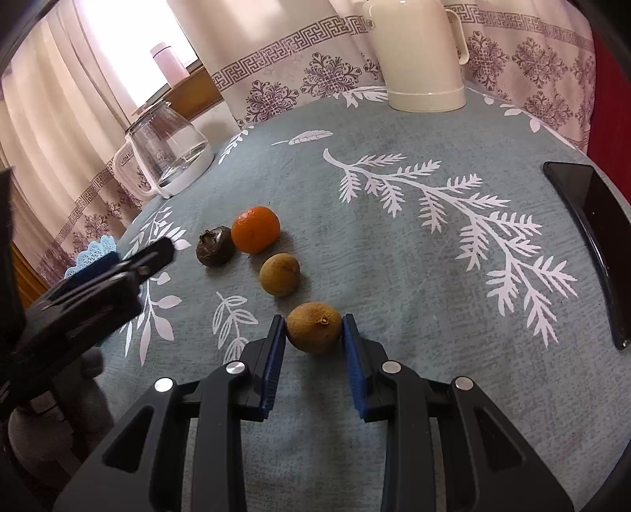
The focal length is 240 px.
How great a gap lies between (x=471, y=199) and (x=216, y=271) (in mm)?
220

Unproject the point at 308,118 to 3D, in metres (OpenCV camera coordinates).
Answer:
(-0.009, -0.248, 0.376)

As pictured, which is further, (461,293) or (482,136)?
(482,136)

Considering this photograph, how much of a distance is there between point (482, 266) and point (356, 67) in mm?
507

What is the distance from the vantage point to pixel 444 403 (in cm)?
6.0

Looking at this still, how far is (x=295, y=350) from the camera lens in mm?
131

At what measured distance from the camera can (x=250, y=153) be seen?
36.3 centimetres

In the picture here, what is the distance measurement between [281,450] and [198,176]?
1.599 ft

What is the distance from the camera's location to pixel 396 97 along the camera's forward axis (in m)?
0.277

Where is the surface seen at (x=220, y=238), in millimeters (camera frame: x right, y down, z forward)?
(-82, -19, 203)

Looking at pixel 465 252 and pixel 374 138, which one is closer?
pixel 465 252

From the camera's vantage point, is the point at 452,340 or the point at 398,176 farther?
the point at 398,176

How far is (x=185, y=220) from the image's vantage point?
0.306 metres

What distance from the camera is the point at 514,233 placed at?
117 mm

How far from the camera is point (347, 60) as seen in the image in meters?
0.388

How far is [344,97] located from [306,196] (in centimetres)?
30.3

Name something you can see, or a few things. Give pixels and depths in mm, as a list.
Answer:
- dark fruit [214, 245]: 200 mm
- round table [393, 196]: 177 mm
- tan round fruit [313, 326]: 113 mm

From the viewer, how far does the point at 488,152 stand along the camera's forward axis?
0.555 ft
